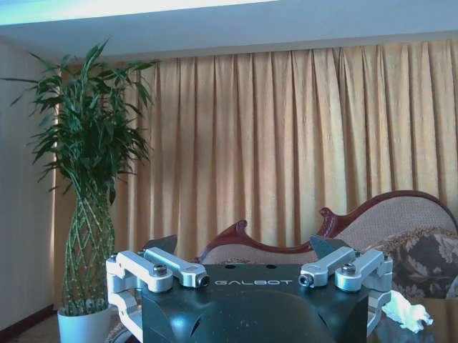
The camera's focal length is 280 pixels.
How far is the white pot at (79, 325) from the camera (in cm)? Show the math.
Real size ≈ 29.6 cm
Endpoints: (59, 325), (109, 325)
Apparent size = 109 − 59 = 50 px
Depth = focal length × real size / apparent size = 280 × 29.6 / 50 = 165.8 cm
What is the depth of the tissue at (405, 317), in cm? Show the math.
Real size ≈ 4.9 cm
Endpoints: (400, 327), (412, 305)
Apparent size = √((412 − 400)² + (327 − 305)²) = 25 px
Depth = focal length × real size / apparent size = 280 × 4.9 / 25 = 54.9 cm
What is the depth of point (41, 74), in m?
2.478
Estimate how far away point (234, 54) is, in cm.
255.6
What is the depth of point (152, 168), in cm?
258.0
